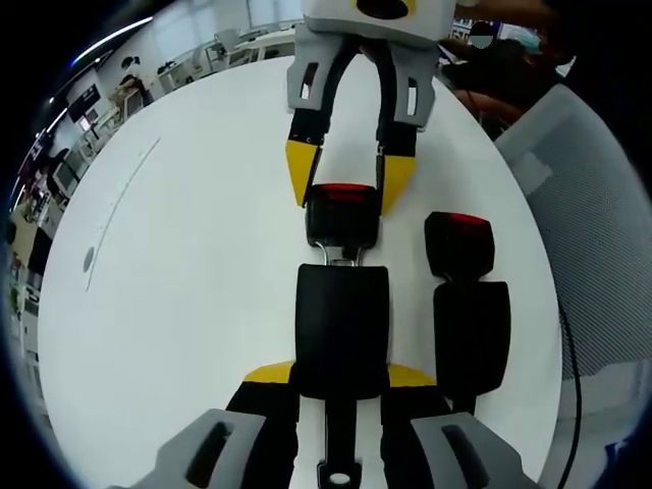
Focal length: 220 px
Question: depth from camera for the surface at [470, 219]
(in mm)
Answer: 134

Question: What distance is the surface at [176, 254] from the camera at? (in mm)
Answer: 157

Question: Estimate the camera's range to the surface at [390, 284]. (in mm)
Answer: 147

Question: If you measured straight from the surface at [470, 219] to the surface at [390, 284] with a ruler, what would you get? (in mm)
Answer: 77

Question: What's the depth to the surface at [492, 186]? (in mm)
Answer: 189

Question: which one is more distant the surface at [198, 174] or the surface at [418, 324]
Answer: surface at [198, 174]

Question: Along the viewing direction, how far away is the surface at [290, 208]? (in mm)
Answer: 172

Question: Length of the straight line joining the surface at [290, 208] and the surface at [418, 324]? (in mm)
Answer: 132

